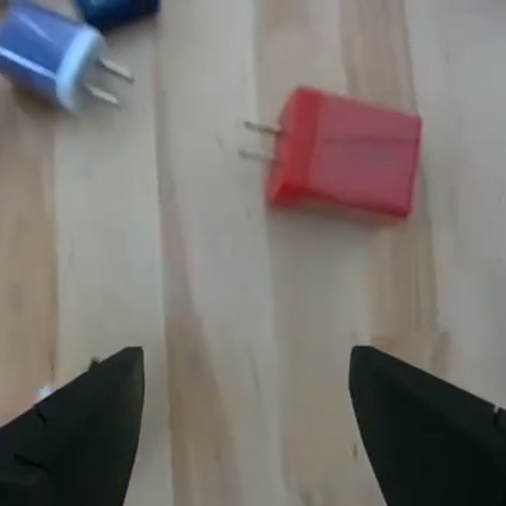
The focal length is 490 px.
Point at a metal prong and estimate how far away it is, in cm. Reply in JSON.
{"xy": [105, 63], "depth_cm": 20.8}
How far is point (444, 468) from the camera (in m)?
0.072
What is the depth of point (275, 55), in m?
0.224
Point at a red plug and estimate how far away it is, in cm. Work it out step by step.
Position in the image: (345, 157)
Edges: (275, 145), (418, 160)
Size in the image = √((418 - 275)² + (160 - 145)²) = 144 px
Actual size ≈ 5.8 cm
Distance = focal length × actual size / size in the image = 490 × 5.8 / 144 = 19.7 cm
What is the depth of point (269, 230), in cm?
21.5
